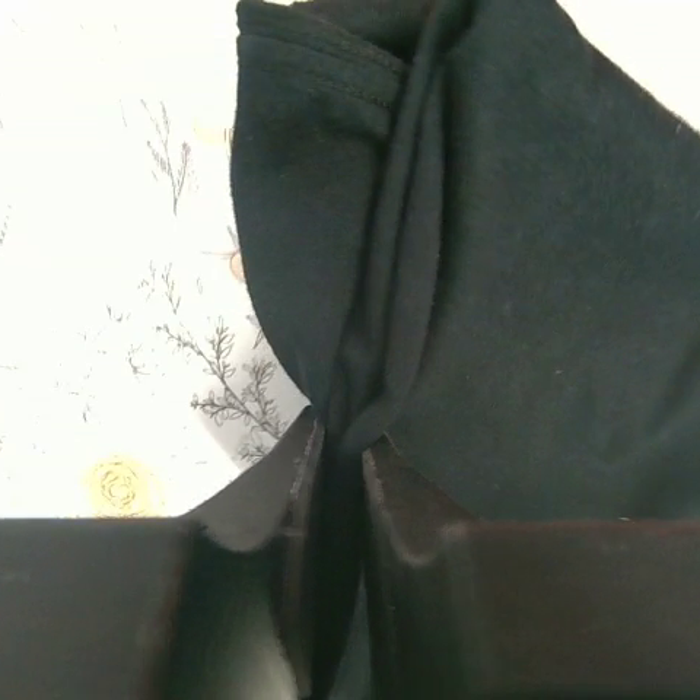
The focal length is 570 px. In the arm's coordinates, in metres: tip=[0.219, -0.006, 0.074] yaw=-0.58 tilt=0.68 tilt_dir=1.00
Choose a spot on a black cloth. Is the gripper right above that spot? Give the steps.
Black cloth: at (515, 276)
Where the gripper would land: (341, 372)
Error right in the picture ≈ 0.054 m
Error up in the picture ≈ 0.036 m
Picture right, in the arm's axes = (cos(yaw), sin(yaw)) = (cos(-0.58), sin(-0.58)) = (0.836, -0.548)
Picture up, in the arm's axes = (-sin(yaw), cos(yaw)) = (0.548, 0.836)
Move = error right * picture right + error up * picture up = 0.054 * (0.836, -0.548) + 0.036 * (0.548, 0.836) = (0.065, 0.001) m
New position = tip + move = (0.219, -0.006) + (0.065, 0.001) = (0.284, -0.005) m
Distance to move = sqrt(0.065^2 + 0.001^2) = 0.065 m
Lined up (within 0.02 m)? 0.065 >= 0.02, so no
